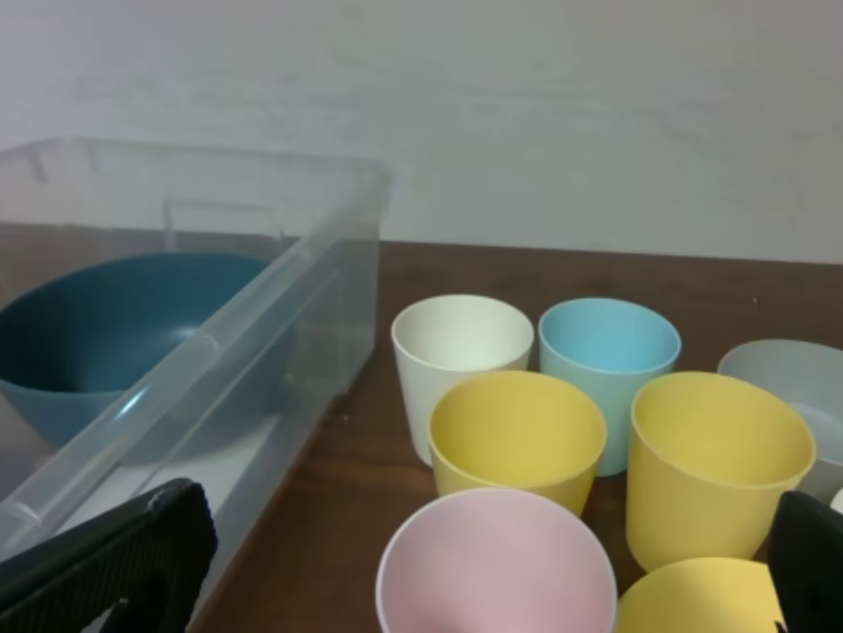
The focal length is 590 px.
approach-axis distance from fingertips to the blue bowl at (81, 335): 25.2 cm.
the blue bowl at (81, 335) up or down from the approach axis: Down.
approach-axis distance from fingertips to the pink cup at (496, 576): 9.6 cm.
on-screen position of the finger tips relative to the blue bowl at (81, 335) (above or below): Below.
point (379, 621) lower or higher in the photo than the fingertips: Lower.
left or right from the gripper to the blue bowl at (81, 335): Left.
